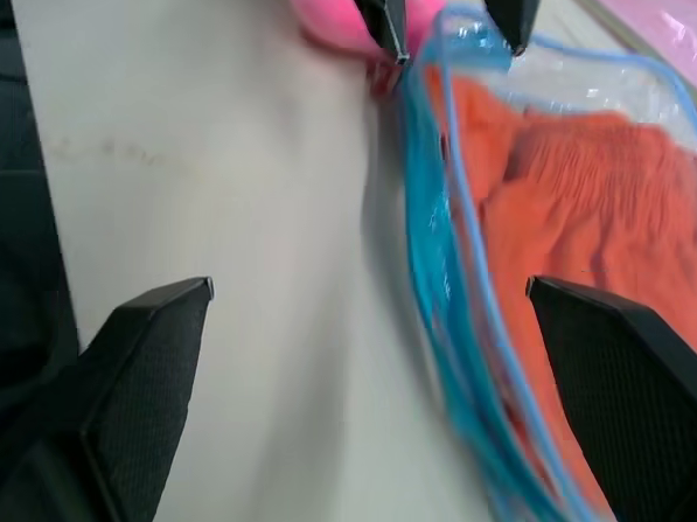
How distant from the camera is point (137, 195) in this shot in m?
0.183

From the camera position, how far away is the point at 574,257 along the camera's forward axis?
18.8 centimetres

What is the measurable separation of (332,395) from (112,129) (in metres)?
0.146

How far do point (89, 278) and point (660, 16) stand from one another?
0.584 m

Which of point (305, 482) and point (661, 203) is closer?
point (305, 482)

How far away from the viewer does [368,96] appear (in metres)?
0.259

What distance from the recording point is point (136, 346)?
65mm

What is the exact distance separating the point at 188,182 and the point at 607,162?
20.4 cm

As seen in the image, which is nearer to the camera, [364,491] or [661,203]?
[364,491]

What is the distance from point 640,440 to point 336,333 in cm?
12.0

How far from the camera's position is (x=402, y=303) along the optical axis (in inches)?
7.70

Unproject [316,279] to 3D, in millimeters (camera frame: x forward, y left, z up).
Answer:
(188, 13, -8)

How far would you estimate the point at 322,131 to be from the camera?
234mm

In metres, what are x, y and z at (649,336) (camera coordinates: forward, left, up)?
(0.069, -0.044, -0.011)

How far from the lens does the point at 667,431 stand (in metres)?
0.063

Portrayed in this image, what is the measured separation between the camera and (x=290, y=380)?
0.163 meters

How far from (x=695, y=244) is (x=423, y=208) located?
0.144m

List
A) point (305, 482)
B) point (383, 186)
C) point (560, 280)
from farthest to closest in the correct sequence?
point (383, 186), point (305, 482), point (560, 280)

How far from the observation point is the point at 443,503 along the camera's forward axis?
0.158 m

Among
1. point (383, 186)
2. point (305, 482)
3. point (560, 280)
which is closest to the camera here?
point (560, 280)

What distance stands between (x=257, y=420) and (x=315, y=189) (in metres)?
0.106

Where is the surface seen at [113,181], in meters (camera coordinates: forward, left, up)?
(0.183, 0.095, 0.032)
